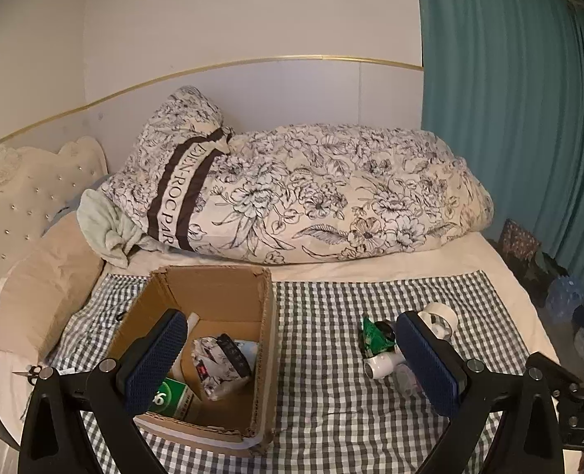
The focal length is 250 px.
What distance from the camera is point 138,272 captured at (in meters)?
0.644

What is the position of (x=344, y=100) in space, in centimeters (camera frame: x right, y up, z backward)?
(25.7, 66.3, -108.9)

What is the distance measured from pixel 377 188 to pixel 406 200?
9.1 centimetres

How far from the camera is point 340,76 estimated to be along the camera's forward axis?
1.025 m

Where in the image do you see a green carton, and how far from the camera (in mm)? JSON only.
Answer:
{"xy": [173, 400], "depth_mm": 273}

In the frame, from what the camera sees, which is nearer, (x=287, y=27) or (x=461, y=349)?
(x=461, y=349)

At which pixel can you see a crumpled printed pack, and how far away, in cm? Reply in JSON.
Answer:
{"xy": [218, 365], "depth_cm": 36.7}

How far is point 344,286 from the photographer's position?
0.569m

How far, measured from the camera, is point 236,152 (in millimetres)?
883

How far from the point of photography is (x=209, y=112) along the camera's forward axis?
867 mm

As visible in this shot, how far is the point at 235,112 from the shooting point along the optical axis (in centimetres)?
116.3

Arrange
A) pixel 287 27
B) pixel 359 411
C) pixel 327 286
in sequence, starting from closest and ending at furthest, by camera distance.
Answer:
1. pixel 359 411
2. pixel 327 286
3. pixel 287 27

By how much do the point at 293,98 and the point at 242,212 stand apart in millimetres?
811

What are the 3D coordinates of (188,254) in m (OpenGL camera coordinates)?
(-0.307, -0.052, -0.712)

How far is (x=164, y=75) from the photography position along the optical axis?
105.8 cm

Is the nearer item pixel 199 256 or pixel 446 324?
pixel 446 324

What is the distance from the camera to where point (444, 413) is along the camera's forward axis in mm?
56

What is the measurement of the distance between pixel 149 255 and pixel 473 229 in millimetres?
1051

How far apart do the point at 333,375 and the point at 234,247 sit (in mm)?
368
